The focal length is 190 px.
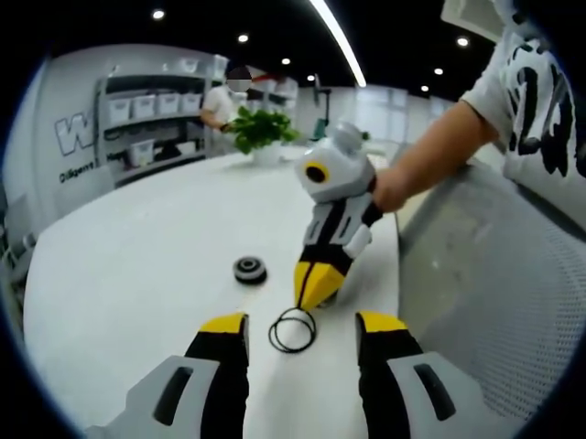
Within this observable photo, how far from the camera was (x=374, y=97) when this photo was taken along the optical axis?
4.161 meters

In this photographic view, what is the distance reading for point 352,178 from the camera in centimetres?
18.6

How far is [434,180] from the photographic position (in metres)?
0.243

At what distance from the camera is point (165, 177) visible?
78.7cm

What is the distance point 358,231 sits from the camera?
0.175m

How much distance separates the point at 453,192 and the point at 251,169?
80.9cm

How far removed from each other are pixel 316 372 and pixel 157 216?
18.87 inches

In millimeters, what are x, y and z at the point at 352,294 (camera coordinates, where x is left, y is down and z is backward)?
(-64, 86, -222)

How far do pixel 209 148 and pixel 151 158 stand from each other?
2.667ft

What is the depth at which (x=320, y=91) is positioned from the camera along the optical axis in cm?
191.7

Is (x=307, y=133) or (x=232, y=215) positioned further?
(x=307, y=133)

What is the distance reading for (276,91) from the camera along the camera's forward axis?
348.7 cm

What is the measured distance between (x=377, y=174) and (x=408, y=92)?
562.6 centimetres

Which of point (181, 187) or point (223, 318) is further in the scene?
point (181, 187)

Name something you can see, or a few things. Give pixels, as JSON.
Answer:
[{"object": "rings", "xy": [293, 332]}]

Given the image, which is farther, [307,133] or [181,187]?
[307,133]

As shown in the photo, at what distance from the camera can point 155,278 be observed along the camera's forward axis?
0.710 ft

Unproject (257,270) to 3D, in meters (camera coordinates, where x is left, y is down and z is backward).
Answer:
(0.051, 0.056, -0.232)
